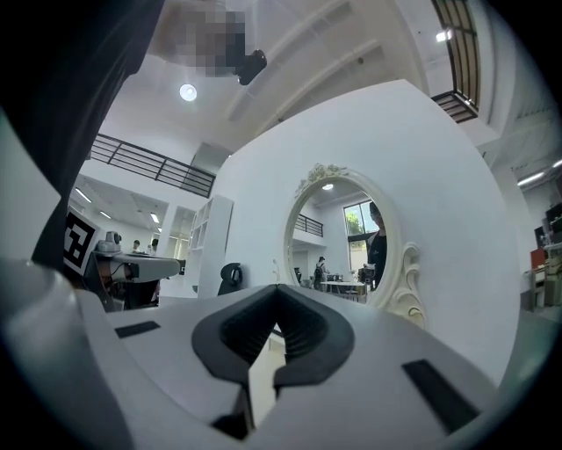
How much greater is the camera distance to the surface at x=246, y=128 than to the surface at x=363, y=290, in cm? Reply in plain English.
Around 419.1 cm deeper.
